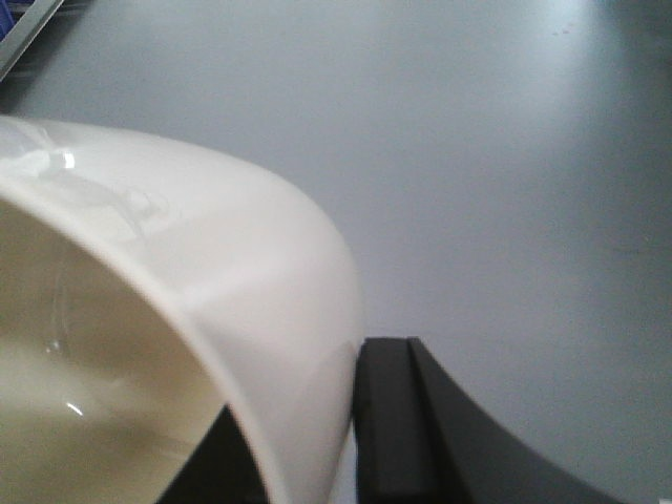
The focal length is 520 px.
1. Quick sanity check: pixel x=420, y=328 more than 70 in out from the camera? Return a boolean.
false
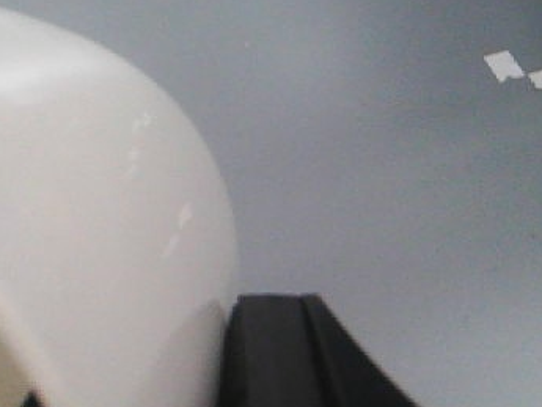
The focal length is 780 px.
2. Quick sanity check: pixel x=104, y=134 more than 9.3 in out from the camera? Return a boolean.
false
